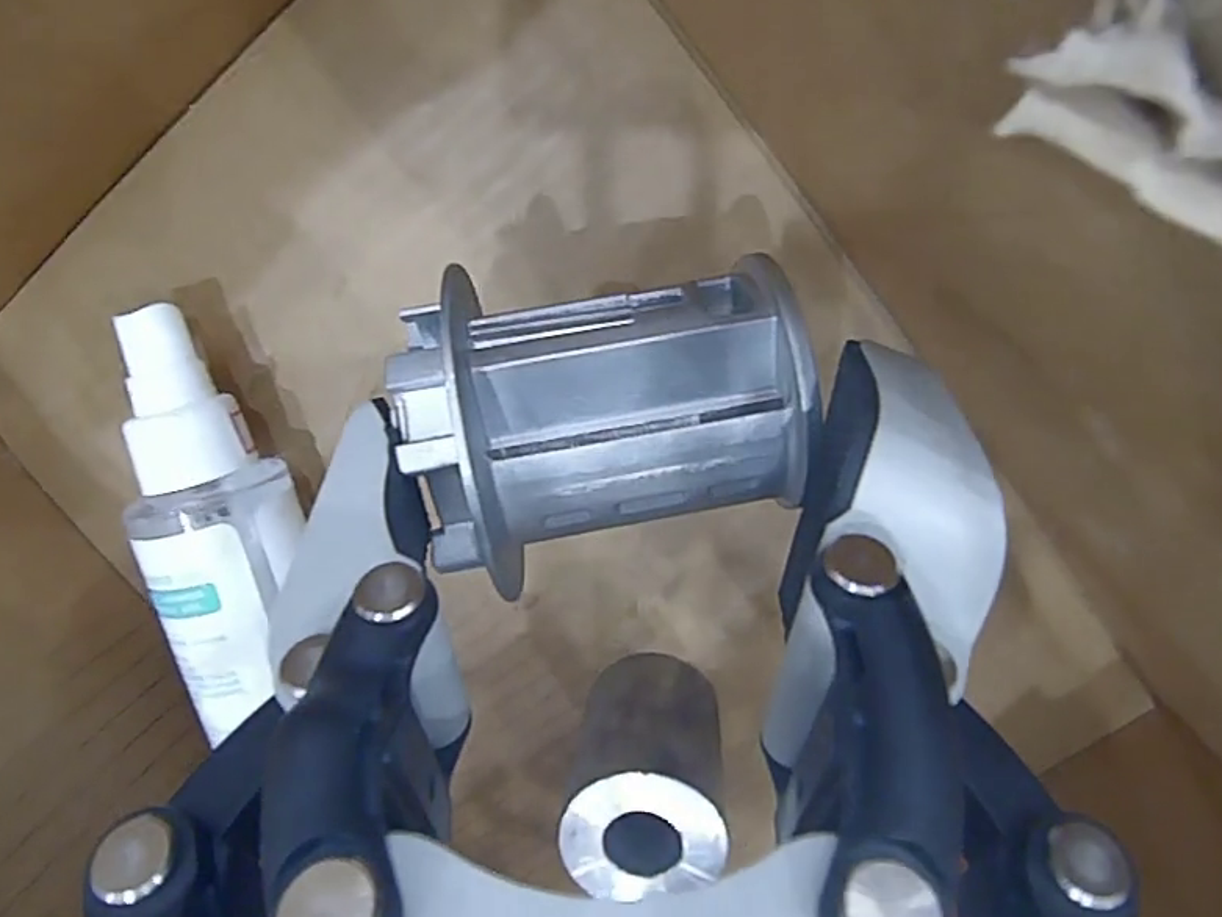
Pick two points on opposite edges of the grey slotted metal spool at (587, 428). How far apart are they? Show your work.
Real size ~ 6.1 cm
Edge pixels: (389, 435), (818, 422)
Size in the image = sqrt((818 - 389)**2 + (435 - 422)**2) = 429 px
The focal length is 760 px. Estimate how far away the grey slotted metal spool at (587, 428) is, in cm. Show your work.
Depth = focal length * real size / size in the image = 760 * 6.1 / 429 = 10.8 cm
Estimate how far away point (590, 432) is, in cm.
10.9
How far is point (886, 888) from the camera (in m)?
0.062
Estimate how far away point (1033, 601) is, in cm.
20.4
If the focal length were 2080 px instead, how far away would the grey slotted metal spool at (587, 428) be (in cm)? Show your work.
Depth = focal length * real size / size in the image = 2080 * 6.1 / 429 = 29.6 cm
